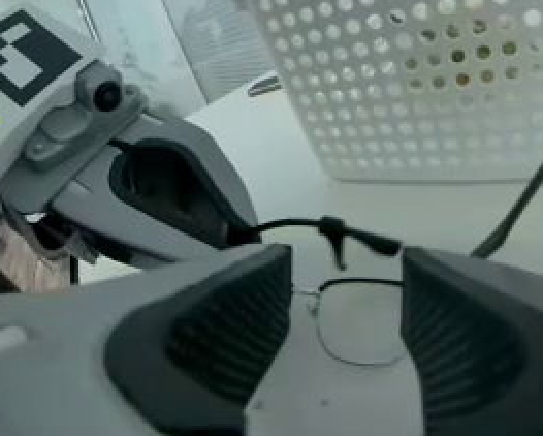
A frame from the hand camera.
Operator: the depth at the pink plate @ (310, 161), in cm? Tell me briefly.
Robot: I don't see the pink plate anywhere in the frame.
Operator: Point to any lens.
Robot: (354, 317)
